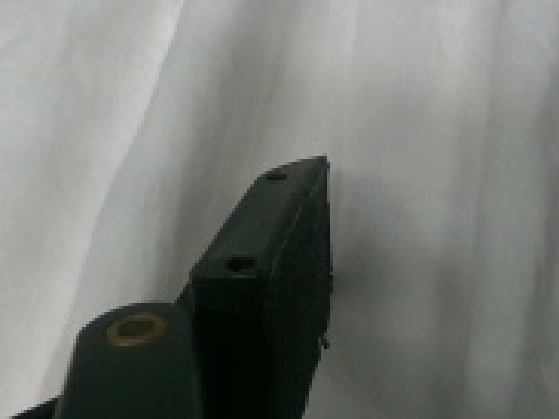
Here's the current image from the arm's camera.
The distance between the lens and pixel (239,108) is 11.6 centimetres.
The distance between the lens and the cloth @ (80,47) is 14.3 centimetres.
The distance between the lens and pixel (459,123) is 10.5 centimetres.
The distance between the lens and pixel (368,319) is 9.8 centimetres.
